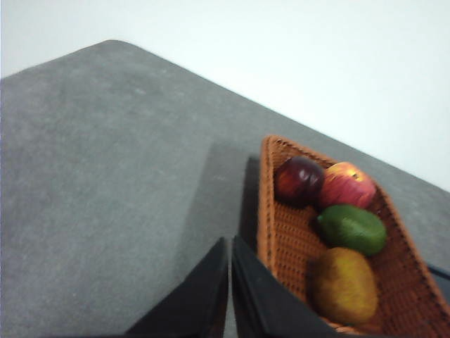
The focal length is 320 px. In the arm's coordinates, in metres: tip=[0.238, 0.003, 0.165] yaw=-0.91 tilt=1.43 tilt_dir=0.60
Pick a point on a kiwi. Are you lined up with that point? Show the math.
Kiwi: pixel (344, 284)
Spot straight below the gripper: below the image
Error right in the image ≈ 0.142 m
Error up in the image ≈ 0.098 m
Image right, in the arm's axes = (cos(yaw), sin(yaw)) = (cos(-0.91), sin(-0.91)) = (0.614, -0.790)
Image up, in the arm's axes = (-sin(yaw), cos(yaw)) = (0.790, 0.614)
Move = error right * image right + error up * image up = 0.142 * (0.614, -0.790) + 0.098 * (0.790, 0.614) = (0.165, -0.052) m
Target = tip + move = (0.238, 0.003) + (0.165, -0.052) = (0.403, -0.049) m
Length of the move = sqrt(0.165^2 + (-0.052)^2) = 0.173 m
Lined up (within 0.02 m)? 0.173 >= 0.02, so no
